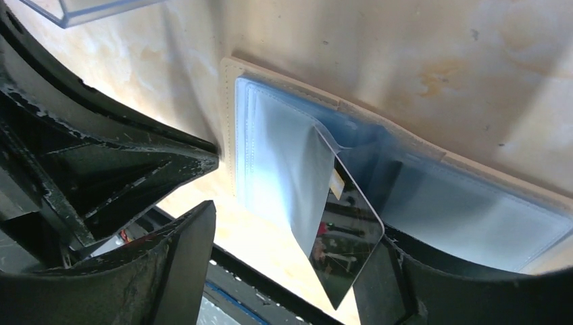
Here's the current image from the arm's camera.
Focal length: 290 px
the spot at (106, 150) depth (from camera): 12.7 centimetres
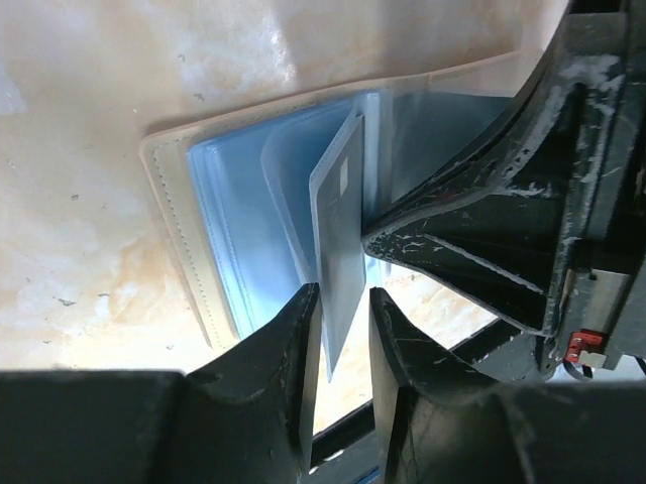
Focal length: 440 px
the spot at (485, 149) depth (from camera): 13.6 centimetres
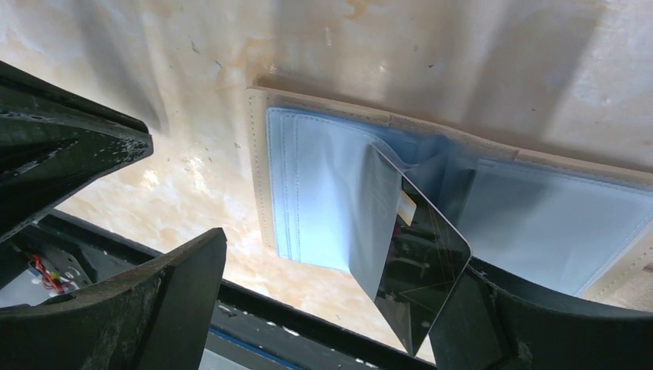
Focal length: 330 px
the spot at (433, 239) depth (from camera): 10.9 centimetres
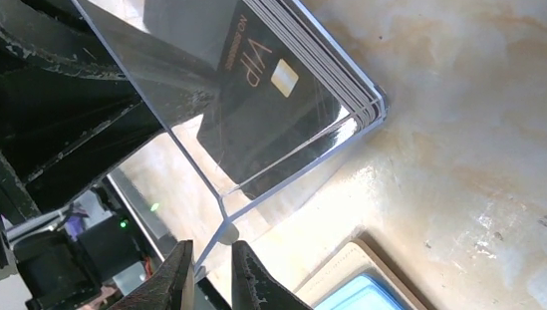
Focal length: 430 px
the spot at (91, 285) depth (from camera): 42.6 centimetres
